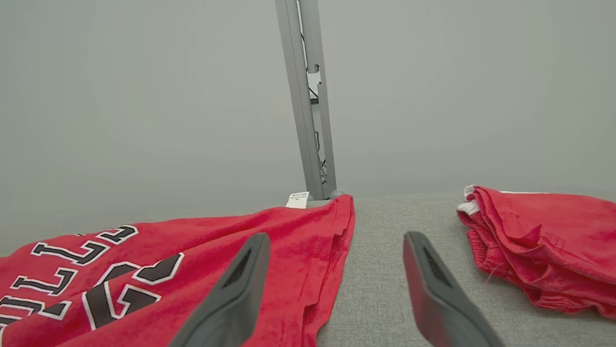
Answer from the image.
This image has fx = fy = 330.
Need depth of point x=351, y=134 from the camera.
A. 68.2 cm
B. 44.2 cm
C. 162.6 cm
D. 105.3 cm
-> A
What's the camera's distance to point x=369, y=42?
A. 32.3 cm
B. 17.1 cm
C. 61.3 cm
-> C
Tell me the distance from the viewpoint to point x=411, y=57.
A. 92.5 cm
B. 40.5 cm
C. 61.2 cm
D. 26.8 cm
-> C
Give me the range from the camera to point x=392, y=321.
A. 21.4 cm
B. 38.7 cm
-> A
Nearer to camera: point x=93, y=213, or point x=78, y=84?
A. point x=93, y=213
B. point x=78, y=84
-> B
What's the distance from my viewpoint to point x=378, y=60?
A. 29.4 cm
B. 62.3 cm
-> B
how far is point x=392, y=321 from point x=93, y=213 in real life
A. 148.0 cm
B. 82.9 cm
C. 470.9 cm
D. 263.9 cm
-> B
